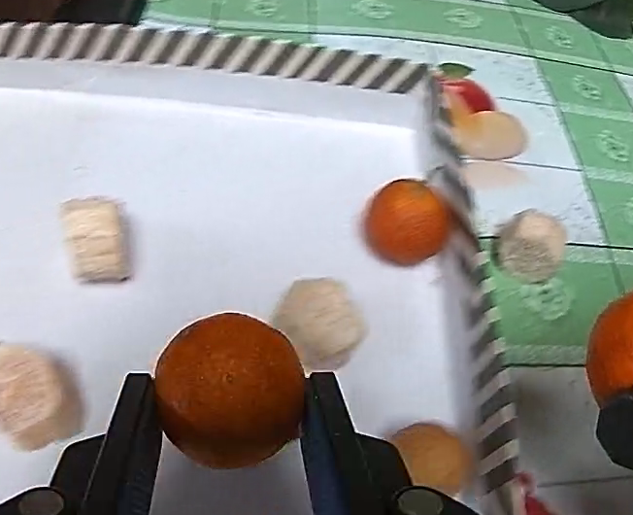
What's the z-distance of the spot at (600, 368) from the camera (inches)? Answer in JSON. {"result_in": 4.6}
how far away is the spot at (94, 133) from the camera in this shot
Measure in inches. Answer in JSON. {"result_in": 9.5}
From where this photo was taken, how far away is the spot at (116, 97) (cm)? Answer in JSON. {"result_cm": 25.5}
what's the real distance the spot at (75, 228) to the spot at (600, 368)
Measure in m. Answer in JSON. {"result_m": 0.156}
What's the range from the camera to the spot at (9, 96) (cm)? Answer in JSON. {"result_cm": 24.7}
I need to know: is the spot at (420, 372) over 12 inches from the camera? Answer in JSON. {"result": false}
